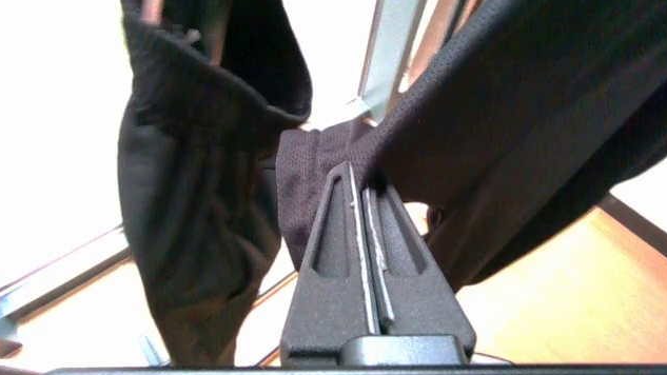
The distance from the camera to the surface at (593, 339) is 1157 mm.
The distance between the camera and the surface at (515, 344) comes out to 1130 mm.
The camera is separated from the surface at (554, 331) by 1163 mm.
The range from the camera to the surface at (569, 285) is 1249 mm.
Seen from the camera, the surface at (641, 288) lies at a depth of 1269 mm.
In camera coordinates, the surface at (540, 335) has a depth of 1151 mm.
